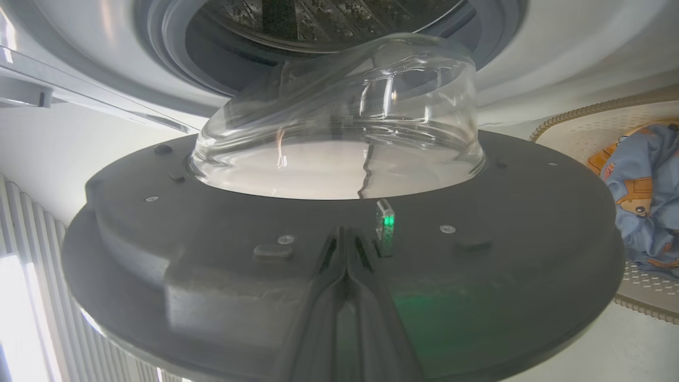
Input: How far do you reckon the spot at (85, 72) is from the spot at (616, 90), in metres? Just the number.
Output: 0.533
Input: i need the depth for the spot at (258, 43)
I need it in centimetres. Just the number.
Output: 29.5
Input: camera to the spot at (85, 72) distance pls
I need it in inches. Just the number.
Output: 8.6
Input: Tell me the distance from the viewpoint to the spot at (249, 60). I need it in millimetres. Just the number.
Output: 286
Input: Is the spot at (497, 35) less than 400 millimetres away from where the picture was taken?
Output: yes
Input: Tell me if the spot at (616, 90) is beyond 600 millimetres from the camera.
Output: no
